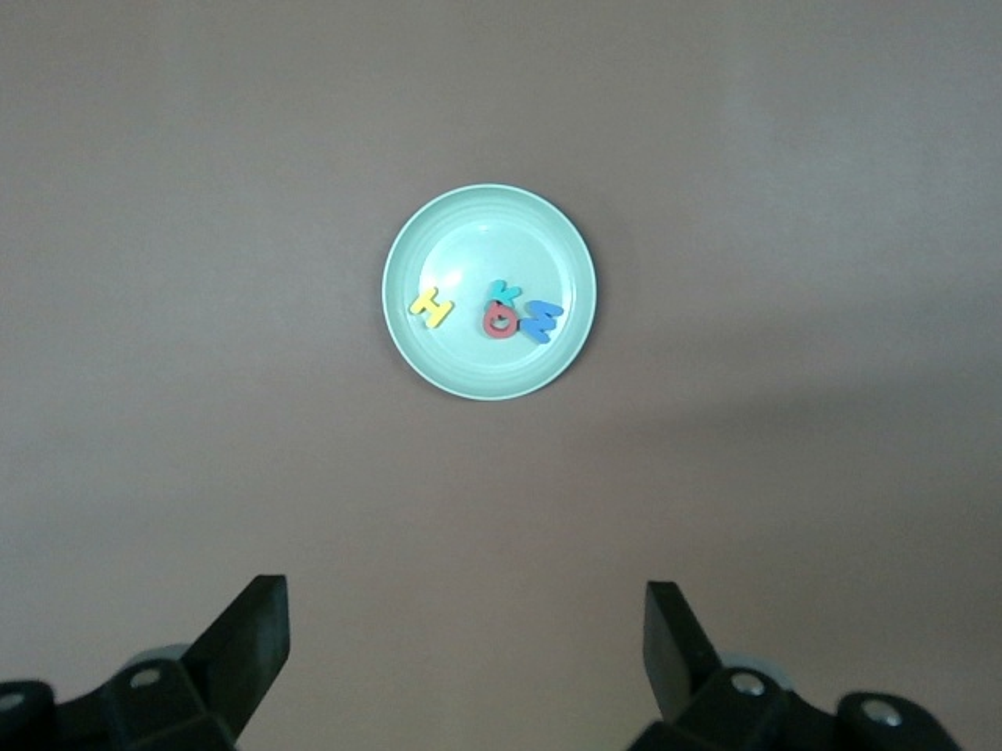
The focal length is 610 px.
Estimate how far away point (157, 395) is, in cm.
61.3
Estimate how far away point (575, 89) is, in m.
0.56
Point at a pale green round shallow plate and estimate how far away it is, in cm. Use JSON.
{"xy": [486, 241], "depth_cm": 57.9}
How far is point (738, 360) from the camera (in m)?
0.59
